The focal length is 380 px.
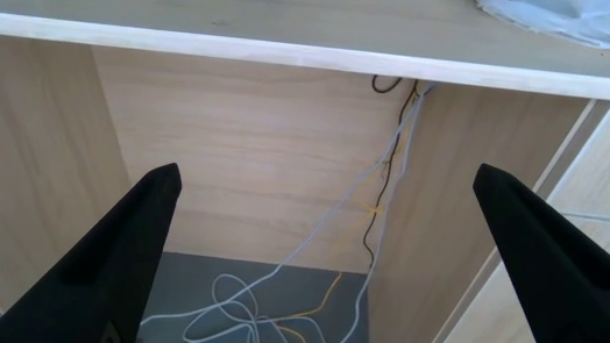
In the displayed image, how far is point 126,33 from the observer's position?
30.6 cm

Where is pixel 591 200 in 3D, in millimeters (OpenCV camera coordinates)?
(287, 29, 382)

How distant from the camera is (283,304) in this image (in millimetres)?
1142

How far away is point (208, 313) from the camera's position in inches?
43.71

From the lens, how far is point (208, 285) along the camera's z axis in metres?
1.17

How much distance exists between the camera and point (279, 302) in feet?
3.75

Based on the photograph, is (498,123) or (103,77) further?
(103,77)

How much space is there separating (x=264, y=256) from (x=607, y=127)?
40.26 inches

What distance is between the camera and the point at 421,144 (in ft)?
2.67

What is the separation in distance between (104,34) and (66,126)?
0.57 meters

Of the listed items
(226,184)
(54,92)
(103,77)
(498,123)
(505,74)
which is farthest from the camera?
(226,184)

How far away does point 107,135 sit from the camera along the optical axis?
91.5 centimetres

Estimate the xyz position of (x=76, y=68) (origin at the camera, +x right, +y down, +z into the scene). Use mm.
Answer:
(-461, -208, 782)

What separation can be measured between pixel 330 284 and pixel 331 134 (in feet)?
1.71

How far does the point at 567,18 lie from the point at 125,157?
0.96 metres

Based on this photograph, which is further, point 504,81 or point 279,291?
point 279,291

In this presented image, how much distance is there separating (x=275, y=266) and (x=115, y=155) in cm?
58.1

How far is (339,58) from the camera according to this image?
12.03 inches

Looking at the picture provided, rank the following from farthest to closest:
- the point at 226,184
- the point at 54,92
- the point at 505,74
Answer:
the point at 226,184, the point at 54,92, the point at 505,74

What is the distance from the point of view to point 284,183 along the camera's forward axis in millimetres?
1026

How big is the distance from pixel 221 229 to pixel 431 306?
0.69m

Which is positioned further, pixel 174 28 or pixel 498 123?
pixel 498 123

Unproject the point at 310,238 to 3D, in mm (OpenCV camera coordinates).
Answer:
(18, 207, 1158)
